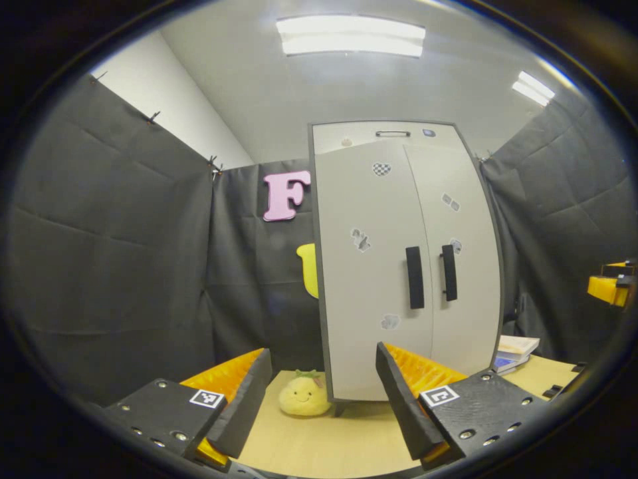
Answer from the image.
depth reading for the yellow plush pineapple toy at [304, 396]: 19.5 inches
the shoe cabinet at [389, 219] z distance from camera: 20.8 inches
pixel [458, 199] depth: 20.0 inches
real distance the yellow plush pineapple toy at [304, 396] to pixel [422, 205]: 29.0 inches
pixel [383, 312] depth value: 18.8 inches
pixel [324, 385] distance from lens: 21.3 inches
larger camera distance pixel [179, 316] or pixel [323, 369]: pixel [323, 369]
